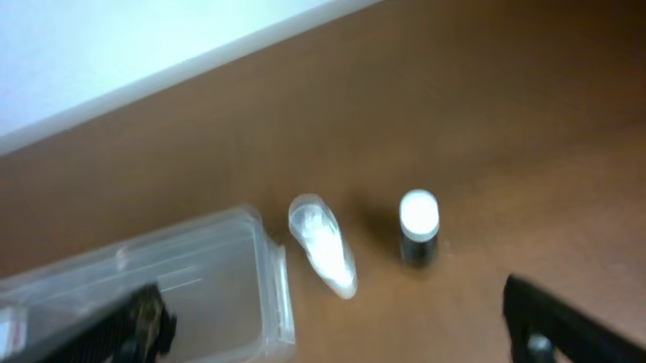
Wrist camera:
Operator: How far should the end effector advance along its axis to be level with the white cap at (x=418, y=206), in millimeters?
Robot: 160
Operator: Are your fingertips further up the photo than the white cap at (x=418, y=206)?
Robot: no
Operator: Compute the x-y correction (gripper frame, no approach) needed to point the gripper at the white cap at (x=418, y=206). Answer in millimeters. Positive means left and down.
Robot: (-78, 57)
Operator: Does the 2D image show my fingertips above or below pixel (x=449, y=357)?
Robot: above
